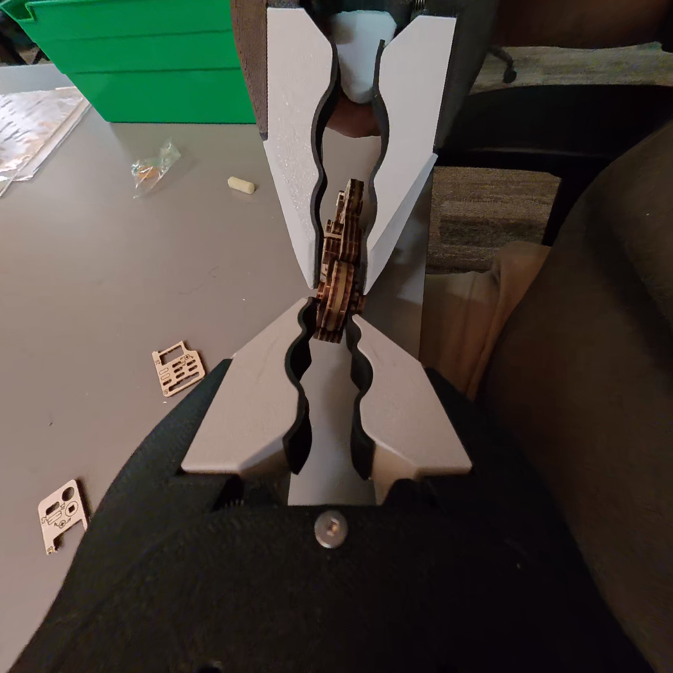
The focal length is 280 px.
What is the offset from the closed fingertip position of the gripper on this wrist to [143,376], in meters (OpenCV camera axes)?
(-0.131, 0.042, 0.039)

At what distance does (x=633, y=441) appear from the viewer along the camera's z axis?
0.358 feet

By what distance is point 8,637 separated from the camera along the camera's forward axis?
136mm

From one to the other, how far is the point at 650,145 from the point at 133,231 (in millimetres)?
357

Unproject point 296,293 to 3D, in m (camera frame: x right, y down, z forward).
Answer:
(-0.029, -0.032, 0.208)

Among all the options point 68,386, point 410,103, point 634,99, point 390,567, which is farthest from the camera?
point 634,99

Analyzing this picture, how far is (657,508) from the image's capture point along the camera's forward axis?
9.7 cm

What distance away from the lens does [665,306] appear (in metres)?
0.102

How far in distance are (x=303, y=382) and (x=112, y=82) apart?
0.394 metres

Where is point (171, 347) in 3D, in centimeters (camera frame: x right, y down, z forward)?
(-11.4, 0.8, 19.6)

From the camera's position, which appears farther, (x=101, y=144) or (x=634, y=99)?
(x=101, y=144)

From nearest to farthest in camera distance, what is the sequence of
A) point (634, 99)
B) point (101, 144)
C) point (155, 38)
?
1. point (634, 99)
2. point (155, 38)
3. point (101, 144)

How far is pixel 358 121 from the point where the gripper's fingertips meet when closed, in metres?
0.107

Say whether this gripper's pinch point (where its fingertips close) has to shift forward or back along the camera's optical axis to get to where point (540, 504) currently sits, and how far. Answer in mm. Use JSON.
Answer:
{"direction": "back", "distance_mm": 95}

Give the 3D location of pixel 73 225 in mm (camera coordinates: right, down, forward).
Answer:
(-254, -107, 272)

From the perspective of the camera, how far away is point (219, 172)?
284 millimetres

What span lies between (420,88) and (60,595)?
0.543 ft

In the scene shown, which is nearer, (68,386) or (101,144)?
(68,386)

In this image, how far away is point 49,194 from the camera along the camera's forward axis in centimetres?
29.9

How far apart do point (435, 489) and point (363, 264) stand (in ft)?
0.315

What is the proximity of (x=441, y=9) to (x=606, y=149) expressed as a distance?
18.9 cm

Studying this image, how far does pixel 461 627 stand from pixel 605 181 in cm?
21.7

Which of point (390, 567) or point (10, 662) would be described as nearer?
point (390, 567)

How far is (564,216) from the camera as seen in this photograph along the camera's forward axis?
0.282 metres

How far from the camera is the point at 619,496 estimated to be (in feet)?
0.349

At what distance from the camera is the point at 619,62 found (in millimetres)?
1492

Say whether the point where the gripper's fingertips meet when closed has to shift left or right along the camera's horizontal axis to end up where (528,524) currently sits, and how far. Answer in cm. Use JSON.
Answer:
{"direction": "right", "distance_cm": 3.7}
